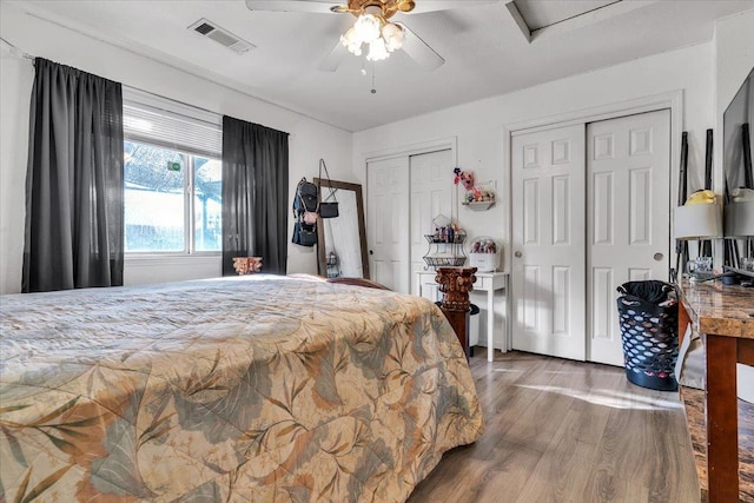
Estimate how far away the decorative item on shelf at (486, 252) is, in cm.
342.0
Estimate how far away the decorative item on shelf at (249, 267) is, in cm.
316.0
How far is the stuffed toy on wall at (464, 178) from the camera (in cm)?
367.2
